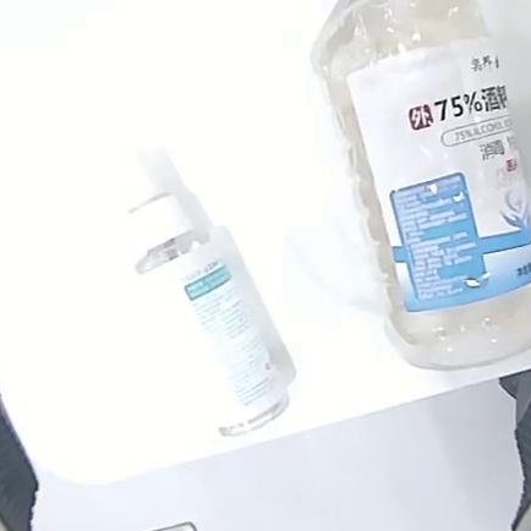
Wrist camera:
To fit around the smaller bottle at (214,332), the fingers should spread 3.8 cm.
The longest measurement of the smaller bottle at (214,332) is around 12.0 cm.
